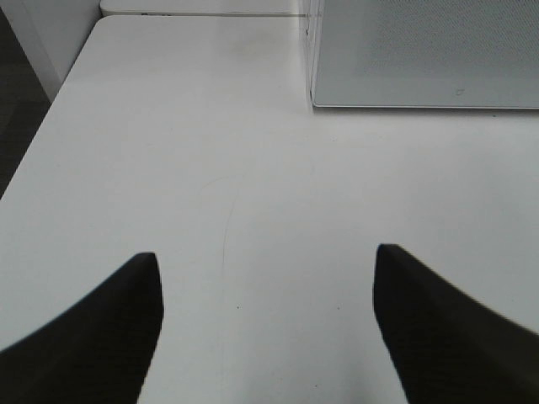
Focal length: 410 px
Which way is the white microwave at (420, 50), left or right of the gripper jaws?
right

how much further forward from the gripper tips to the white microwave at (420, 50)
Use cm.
37.2

